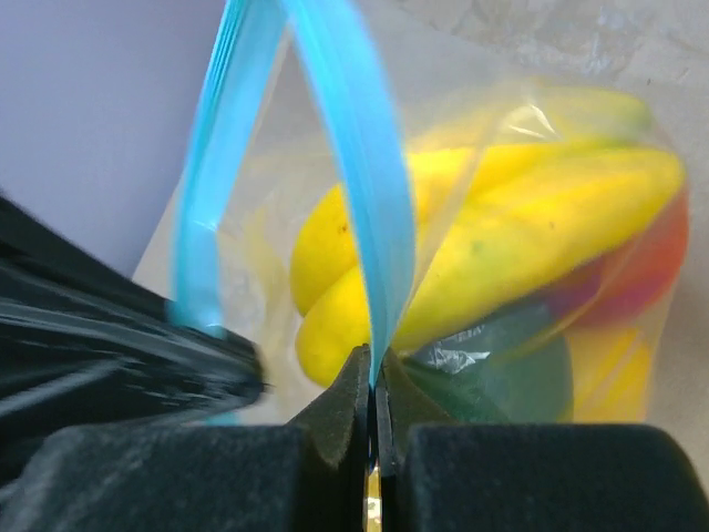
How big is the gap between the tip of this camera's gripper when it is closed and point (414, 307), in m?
0.02

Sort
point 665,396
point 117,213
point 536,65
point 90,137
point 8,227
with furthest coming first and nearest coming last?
point 117,213 > point 90,137 > point 536,65 > point 665,396 > point 8,227

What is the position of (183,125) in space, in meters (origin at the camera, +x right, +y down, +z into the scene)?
(-0.199, -0.163, 0.572)

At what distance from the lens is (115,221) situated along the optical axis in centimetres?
57.8

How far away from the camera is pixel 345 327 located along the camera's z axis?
6.55 inches

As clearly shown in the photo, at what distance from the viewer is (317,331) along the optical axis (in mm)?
171

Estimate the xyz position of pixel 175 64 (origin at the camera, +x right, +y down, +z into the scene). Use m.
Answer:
(-0.195, -0.220, 0.538)

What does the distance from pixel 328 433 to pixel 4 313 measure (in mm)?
79

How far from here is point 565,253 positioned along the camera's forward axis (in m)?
0.17

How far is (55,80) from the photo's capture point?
477mm

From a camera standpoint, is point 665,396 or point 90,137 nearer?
point 665,396

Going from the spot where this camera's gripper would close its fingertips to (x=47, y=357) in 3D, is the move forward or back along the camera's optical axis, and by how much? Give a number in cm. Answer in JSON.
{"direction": "back", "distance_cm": 2.9}

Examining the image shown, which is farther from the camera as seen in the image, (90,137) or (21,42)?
(90,137)

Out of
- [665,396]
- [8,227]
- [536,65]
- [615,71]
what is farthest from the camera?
[536,65]

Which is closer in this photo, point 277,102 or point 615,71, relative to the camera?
point 615,71

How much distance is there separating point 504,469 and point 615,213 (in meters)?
0.17

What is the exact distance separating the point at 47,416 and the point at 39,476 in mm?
113

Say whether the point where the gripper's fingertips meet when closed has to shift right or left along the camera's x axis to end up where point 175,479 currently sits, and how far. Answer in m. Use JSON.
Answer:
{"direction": "left", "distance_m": 0.018}

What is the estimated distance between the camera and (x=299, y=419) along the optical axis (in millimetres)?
88

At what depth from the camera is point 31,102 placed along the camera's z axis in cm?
47.4

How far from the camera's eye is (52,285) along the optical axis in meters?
0.12

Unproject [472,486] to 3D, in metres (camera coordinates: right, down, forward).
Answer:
(0.008, 0.015, 0.032)

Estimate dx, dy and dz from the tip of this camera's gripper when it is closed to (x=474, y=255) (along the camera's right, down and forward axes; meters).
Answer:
(0.035, -0.032, 0.012)

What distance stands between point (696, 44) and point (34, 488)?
0.36m

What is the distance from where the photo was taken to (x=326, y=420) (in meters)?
0.09

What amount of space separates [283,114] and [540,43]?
0.25 metres

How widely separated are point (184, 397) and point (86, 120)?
0.48m
